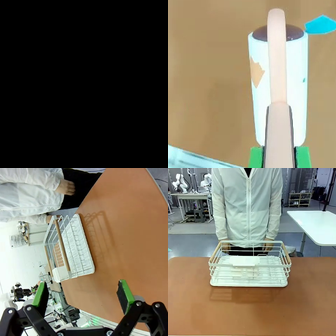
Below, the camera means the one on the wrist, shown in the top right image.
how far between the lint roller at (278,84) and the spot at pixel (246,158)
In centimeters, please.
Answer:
37.1 cm.
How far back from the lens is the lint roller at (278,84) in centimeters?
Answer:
15.6 cm.
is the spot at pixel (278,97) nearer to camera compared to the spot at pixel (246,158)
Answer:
Yes.
